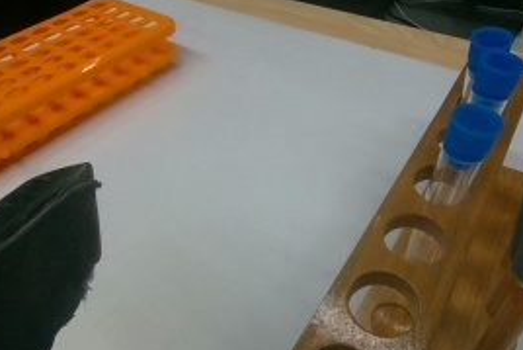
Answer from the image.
Prompt: What's the grasp width for the blue cap located at [475, 126]? (in centimetres) Digits only.
Response: 1.4

Prompt: Which would the camera see as farther away: the orange rack located at [6, 94] or the wooden tube rack located at [420, 341]?
Response: orange rack

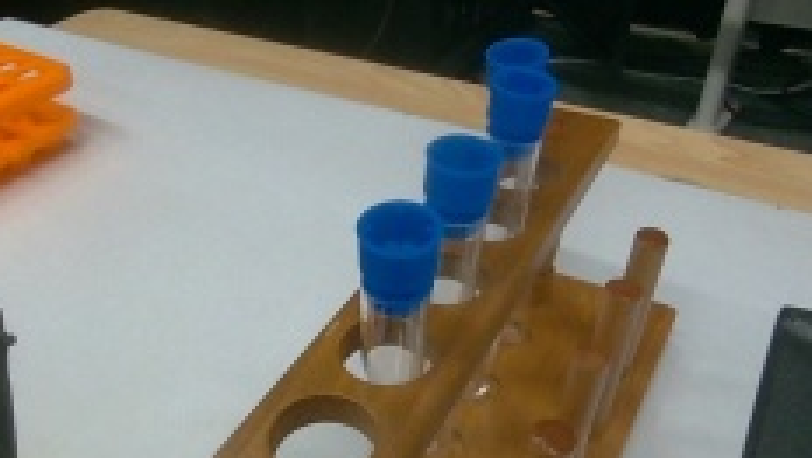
Prompt: What's the grasp width for the blue-capped test tube located at [400, 229]? (in centimetres) Digits only.
Response: 1.3

